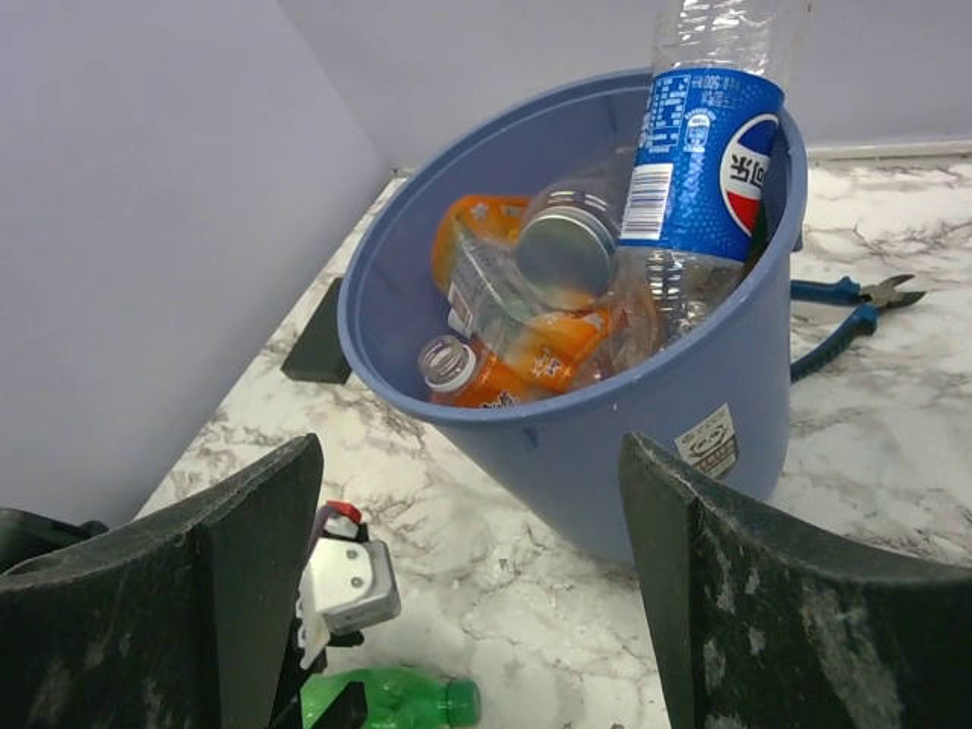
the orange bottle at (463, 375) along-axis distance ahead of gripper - 12.4 cm.
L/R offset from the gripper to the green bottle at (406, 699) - 5.6 cm to the left.
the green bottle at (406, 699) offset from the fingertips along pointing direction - 1.3 cm.
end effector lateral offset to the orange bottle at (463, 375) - 0.8 cm to the left.
